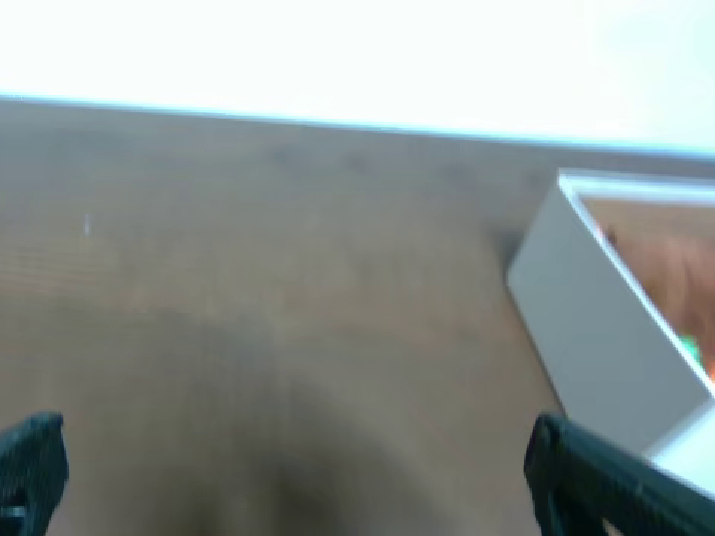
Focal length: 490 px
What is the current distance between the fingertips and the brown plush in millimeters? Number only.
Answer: 315
